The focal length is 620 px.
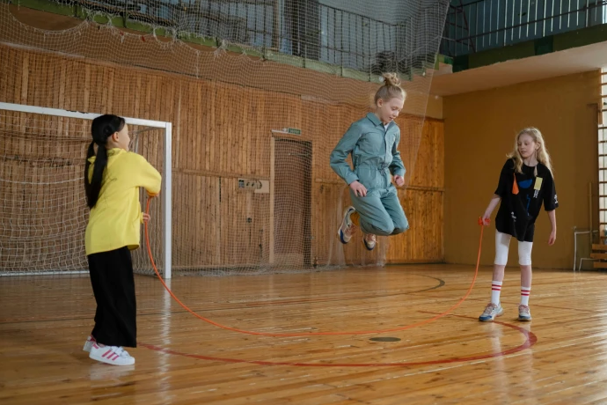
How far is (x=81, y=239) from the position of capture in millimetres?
8641

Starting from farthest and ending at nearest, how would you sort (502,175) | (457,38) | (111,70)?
(457,38) > (111,70) > (502,175)

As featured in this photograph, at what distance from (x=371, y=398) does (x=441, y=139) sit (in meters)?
11.9

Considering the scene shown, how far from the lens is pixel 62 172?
8640mm

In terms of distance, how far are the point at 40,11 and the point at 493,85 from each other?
343 inches

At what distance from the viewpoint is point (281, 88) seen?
421 inches

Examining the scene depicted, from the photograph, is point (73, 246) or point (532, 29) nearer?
point (73, 246)

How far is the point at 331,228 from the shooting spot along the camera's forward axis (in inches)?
443

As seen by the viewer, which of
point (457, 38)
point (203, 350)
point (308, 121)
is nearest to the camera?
point (203, 350)

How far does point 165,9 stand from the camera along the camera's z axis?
937cm

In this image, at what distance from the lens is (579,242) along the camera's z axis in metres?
11.4

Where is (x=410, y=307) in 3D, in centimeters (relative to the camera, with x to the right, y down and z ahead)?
(93, 91, 539)

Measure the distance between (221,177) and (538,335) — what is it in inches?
276

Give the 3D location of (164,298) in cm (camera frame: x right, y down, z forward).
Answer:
(-131, 91, 592)

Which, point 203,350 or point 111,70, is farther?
point 111,70

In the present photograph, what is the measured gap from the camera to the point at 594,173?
1114cm

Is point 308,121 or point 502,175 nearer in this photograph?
point 502,175

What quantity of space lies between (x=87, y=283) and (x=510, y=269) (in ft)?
24.5

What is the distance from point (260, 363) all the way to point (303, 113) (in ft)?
27.8

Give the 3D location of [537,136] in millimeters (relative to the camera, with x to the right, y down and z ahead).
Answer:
(1670, -475, 4431)

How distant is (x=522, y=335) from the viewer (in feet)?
12.6

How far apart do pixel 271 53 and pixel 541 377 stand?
7342 millimetres

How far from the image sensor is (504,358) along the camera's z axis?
3.12 metres
